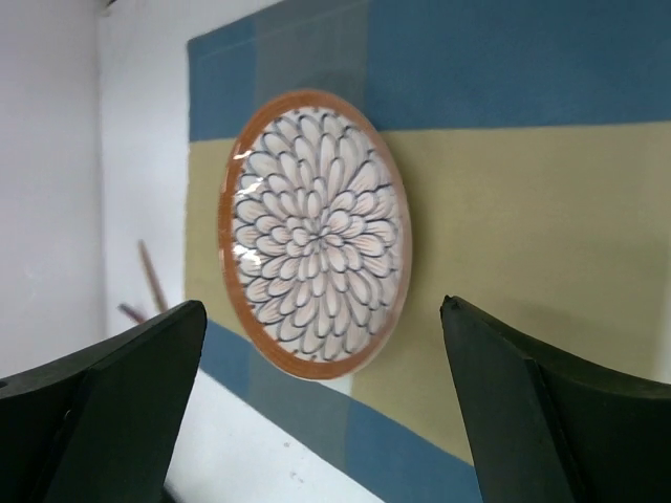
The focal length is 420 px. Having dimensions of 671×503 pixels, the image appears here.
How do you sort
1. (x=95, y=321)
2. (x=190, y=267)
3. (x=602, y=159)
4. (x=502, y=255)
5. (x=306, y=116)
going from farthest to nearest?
1. (x=95, y=321)
2. (x=190, y=267)
3. (x=306, y=116)
4. (x=502, y=255)
5. (x=602, y=159)

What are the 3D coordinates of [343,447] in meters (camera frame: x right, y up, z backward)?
(0.005, -0.154, -0.327)

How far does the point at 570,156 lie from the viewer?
0.638ft

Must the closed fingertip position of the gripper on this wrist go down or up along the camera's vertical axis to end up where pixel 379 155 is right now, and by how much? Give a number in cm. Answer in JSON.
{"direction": "up", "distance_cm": 7.7}

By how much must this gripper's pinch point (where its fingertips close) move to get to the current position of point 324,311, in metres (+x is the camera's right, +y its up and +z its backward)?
(-0.005, -0.025, -0.170)

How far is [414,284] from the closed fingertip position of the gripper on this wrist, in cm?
12.6

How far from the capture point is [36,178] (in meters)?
0.662

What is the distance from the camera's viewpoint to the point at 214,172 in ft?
1.411

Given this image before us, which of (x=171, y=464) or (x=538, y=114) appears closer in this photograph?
(x=538, y=114)

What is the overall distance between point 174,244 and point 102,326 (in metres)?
0.379

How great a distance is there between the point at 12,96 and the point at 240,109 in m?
0.480

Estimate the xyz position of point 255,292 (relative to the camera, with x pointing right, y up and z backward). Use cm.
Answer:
(-7.2, -3.3, -36.1)

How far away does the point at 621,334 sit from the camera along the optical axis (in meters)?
0.186

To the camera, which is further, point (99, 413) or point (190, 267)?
point (190, 267)

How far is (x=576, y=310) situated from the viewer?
0.651 feet

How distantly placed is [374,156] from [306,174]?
0.082 m

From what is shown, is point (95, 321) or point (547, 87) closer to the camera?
point (547, 87)

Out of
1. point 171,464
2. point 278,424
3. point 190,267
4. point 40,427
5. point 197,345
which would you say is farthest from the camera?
point 171,464

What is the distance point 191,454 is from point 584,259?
1.773 ft

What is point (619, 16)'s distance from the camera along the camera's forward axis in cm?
17.7

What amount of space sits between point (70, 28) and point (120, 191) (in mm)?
274

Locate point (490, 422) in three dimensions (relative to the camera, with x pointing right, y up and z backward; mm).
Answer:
(39, -43, -104)

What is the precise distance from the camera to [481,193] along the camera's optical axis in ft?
0.746

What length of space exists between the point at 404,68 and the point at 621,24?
114mm

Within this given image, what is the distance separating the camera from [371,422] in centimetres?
30.1

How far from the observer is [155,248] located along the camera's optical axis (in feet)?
1.850

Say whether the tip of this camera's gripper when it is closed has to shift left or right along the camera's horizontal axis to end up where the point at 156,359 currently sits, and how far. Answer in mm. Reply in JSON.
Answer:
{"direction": "left", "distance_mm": 43}
